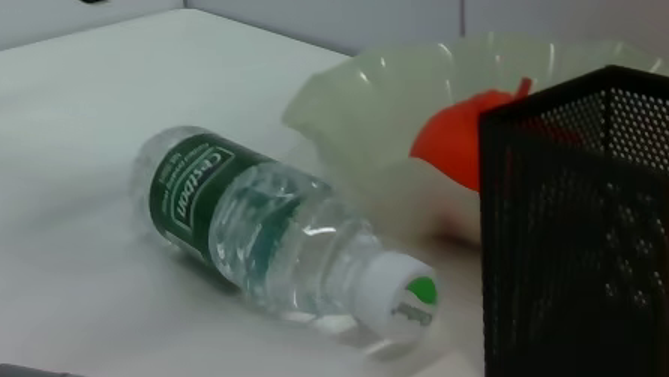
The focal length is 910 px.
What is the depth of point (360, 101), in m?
0.539
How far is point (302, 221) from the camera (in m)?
0.381
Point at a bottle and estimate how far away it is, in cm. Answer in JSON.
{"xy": [257, 218], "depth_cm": 39.3}
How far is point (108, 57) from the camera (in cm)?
83.3
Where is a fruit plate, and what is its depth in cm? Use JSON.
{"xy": [363, 110], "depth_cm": 53.9}
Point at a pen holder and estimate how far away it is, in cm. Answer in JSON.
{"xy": [576, 155], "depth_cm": 28.2}
